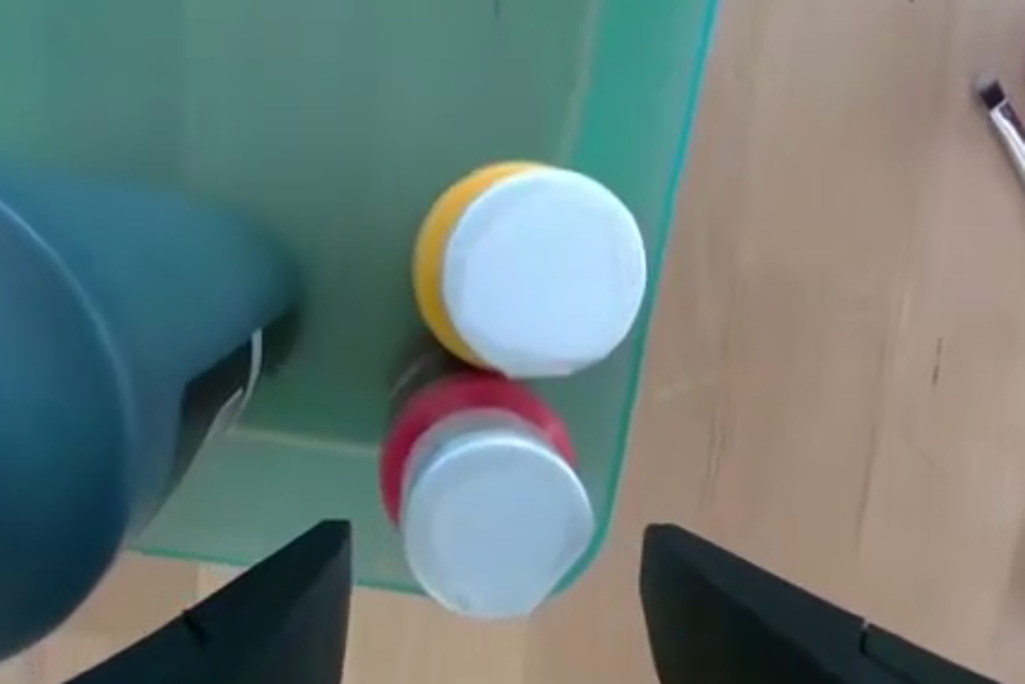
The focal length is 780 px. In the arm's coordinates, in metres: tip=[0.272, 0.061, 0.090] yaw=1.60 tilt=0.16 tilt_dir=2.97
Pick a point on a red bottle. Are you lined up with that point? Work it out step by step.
Red bottle: at (478, 483)
Going straight down, the gripper lands at: (494, 556)
Gap right in the image ~ -0.003 m
Gap up in the image ~ 0.011 m
Image right, in the arm's axes = (cos(yaw), sin(yaw)) = (cos(1.60), sin(1.60)) = (-0.029, 1.000)
Image up, in the arm's axes = (-sin(yaw), cos(yaw)) = (-1.000, -0.029)
Move = gap right * image right + gap up * image up = -0.003 * (-0.029, 1.000) + 0.011 * (-1.000, -0.029) = (-0.011, -0.003) m
Goal = tip + move = (0.272, 0.061) + (-0.011, -0.003) = (0.261, 0.058) m
Distance to move = sqrt((-0.011)**2 + (-0.003)**2) = 0.011 m
Lined up (within 0.02 m)? 0.011 < 0.02, so yes
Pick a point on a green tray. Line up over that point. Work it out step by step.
Green tray: at (656, 126)
Going straight down, the gripper lands at: (494, 556)
Gap right in the image ~ 0.050 m
Gap up in the image ~ 0.076 m
Image right, in the arm's axes = (cos(yaw), sin(yaw)) = (cos(1.60), sin(1.60)) = (-0.029, 1.000)
Image up, in the arm's axes = (-sin(yaw), cos(yaw)) = (-1.000, -0.029)
Move = gap right * image right + gap up * image up = 0.050 * (-0.029, 1.000) + 0.076 * (-1.000, -0.029) = (-0.077, 0.048) m
Goal = tip + move = (0.272, 0.061) + (-0.077, 0.048) = (0.195, 0.109) m
Distance to move = sqrt((-0.077)**2 + 0.048**2) = 0.091 m
Lined up to begin with (within 0.02 m)? 0.091 >= 0.02, so no
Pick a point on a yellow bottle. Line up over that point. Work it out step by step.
Yellow bottle: at (534, 267)
Going straight down, the gripper lands at: (494, 556)
Gap right in the image ~ 0.004 m
Gap up in the image ~ 0.040 m
Image right, in the arm's axes = (cos(yaw), sin(yaw)) = (cos(1.60), sin(1.60)) = (-0.029, 1.000)
Image up, in the arm's axes = (-sin(yaw), cos(yaw)) = (-1.000, -0.029)
Move = gap right * image right + gap up * image up = 0.004 * (-0.029, 1.000) + 0.040 * (-1.000, -0.029) = (-0.040, 0.003) m
Goal = tip + move = (0.272, 0.061) + (-0.040, 0.003) = (0.232, 0.064) m
Distance to move = sqrt((-0.040)**2 + 0.003**2) = 0.040 m
Lined up to begin with (within 0.02 m)? 0.040 >= 0.02, so no
